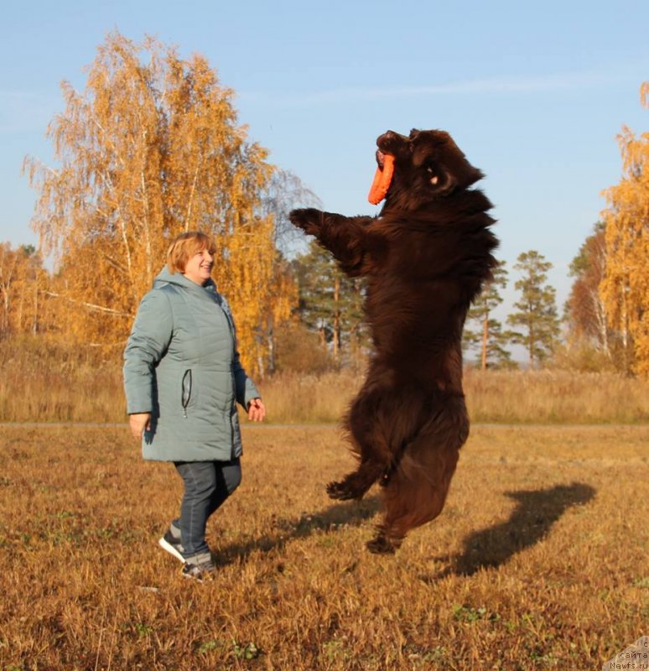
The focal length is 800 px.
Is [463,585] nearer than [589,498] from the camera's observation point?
Yes

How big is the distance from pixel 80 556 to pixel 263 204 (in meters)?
24.9

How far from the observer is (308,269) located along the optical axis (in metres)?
48.2

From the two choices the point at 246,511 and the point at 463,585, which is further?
the point at 246,511

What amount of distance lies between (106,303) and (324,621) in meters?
21.6

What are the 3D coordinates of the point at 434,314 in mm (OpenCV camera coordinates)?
(531, -99, 3838)

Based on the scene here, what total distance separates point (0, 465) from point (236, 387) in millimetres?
5716

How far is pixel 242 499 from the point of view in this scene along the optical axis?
764cm

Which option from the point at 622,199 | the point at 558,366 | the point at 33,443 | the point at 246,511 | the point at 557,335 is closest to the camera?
the point at 246,511

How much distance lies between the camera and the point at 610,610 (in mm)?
4312

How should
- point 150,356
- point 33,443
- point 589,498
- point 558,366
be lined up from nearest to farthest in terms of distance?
point 150,356 → point 589,498 → point 33,443 → point 558,366

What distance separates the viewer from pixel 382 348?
3.94 metres

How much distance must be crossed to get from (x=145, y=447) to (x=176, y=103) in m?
21.1

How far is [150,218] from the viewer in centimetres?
2348

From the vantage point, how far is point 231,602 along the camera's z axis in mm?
4152

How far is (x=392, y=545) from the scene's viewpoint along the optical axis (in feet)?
13.6

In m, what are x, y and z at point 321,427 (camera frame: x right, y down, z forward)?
(-0.06, 2.00, 17.39)

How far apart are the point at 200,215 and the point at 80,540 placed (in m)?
19.4

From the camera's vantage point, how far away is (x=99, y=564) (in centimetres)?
482

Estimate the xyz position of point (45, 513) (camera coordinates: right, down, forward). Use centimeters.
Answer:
(-222, 142, 634)

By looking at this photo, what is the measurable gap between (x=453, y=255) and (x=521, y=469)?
794cm

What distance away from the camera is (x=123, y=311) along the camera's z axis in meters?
24.2
